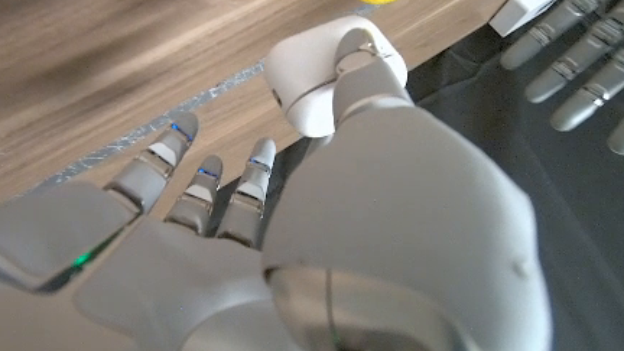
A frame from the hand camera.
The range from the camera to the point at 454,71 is seventy-six centimetres.
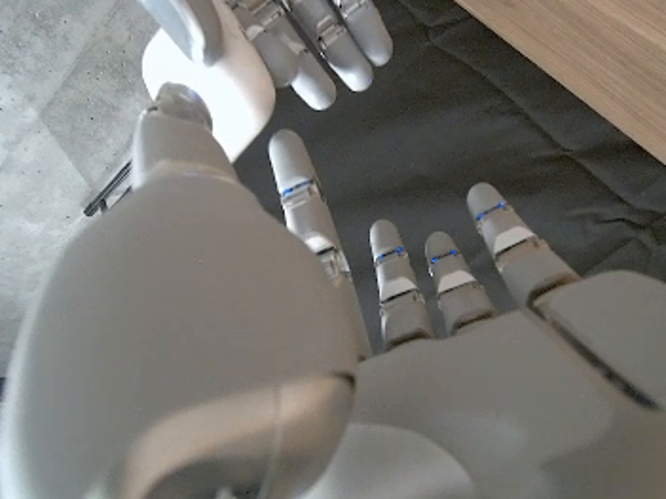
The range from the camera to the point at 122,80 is ninety centimetres.
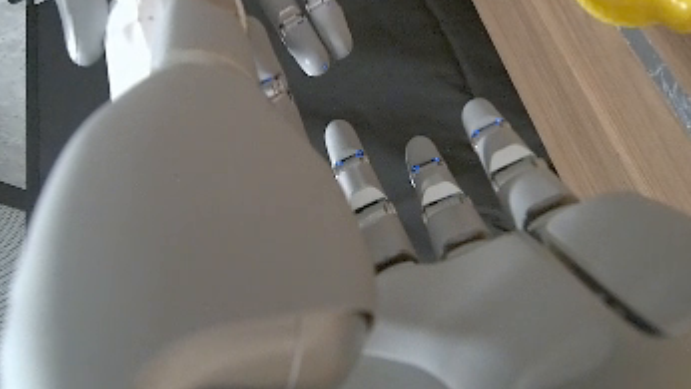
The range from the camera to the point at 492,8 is fifty-one centimetres.
